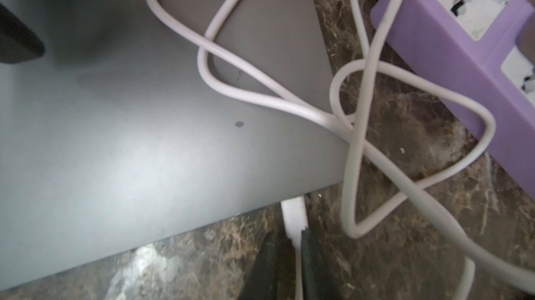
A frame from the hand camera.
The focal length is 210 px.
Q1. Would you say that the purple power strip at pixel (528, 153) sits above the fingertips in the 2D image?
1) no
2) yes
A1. 2) yes

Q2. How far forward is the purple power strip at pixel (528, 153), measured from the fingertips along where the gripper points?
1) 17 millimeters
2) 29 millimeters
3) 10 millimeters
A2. 2) 29 millimeters

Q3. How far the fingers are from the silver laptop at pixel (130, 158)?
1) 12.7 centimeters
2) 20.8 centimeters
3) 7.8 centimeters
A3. 3) 7.8 centimeters

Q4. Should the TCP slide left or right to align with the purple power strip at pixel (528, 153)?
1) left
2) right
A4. 2) right

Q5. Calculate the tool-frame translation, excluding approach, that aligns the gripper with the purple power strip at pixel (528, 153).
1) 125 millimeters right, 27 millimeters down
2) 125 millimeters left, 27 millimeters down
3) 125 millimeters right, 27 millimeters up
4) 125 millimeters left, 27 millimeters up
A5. 3) 125 millimeters right, 27 millimeters up

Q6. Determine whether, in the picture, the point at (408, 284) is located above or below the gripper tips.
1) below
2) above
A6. 1) below

